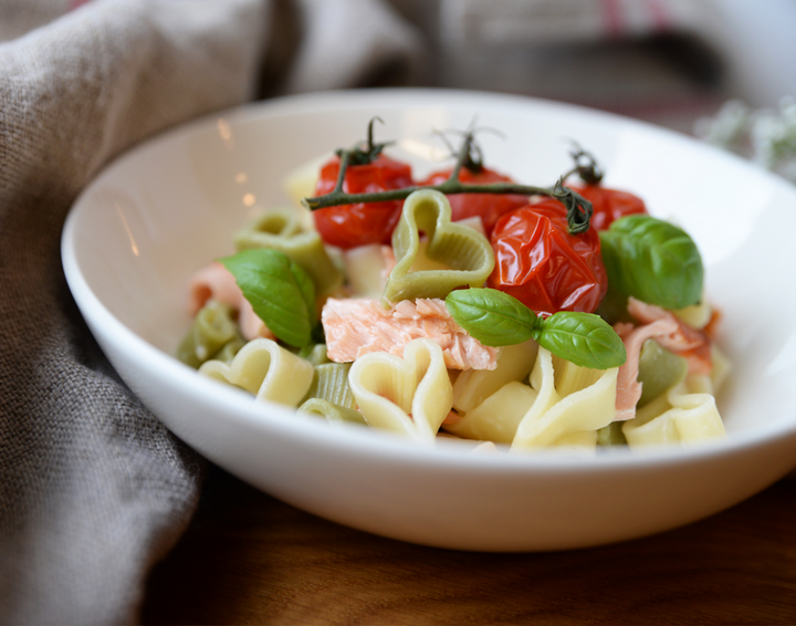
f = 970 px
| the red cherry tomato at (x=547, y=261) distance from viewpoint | 24.3 cm |
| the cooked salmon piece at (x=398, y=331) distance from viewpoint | 24.7 cm |
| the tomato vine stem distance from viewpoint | 26.2 cm |
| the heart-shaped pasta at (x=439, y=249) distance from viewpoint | 25.8 cm |
